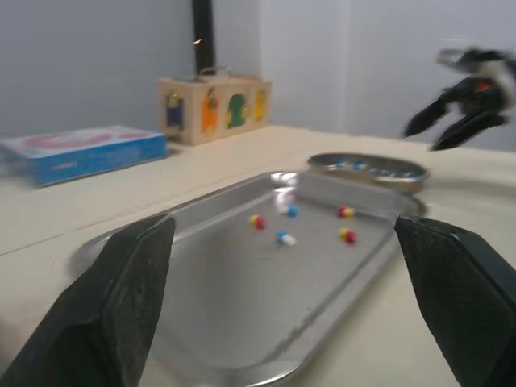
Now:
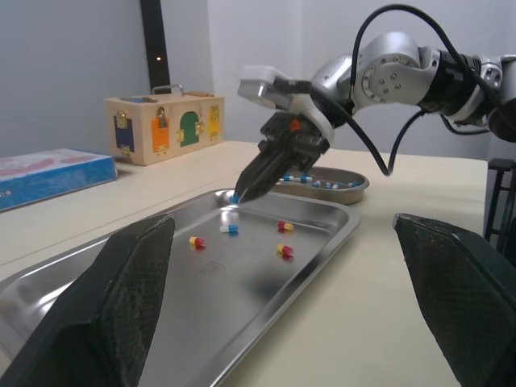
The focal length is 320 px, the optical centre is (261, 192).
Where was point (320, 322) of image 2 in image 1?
[394, 308]
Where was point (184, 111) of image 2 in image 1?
[233, 93]
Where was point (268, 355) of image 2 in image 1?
[344, 335]
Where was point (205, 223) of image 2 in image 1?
[263, 204]
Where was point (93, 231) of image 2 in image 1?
[152, 205]
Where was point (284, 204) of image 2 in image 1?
[342, 189]
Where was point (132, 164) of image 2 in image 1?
[181, 144]
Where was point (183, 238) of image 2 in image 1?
[241, 217]
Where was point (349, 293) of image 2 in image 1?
hidden
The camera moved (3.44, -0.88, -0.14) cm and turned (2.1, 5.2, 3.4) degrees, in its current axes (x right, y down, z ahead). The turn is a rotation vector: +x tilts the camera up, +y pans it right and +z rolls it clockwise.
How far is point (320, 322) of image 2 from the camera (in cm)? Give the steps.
Match in image 1: (394, 308)
Lens distortion: small
Corrected for the turn = (394, 308) rotated by (-2.1, -5.2, -3.4) degrees = (369, 310)
Parallax in x = 369 - 320 = 49 px
Pixels from centre = 369 - 261 = 108 px
Depth = (focal length * move right - pixels from centre * move ahead) / parallax = (320 * 3.44 - 108 * (-0.14)) / 49 = (1100.8 - (-15.12)) / 49 = 1115.92 / 49 = 22.8 cm
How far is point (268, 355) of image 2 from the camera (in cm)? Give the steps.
Match in image 1: (344, 335)
Lens distortion: small
Corrected for the turn = (344, 335) rotated by (-2.1, -5.2, -3.4) degrees = (323, 342)
Parallax in x = 323 - 268 = 55 px
Pixels from centre = 323 - 261 = 62 px
Depth = (focal length * move right - pixels from centre * move ahead) / parallax = (320 * 3.44 - 62 * (-0.14)) / 55 = (1100.8 - (-8.68)) / 55 = 1109.48 / 55 = 20.2 cm
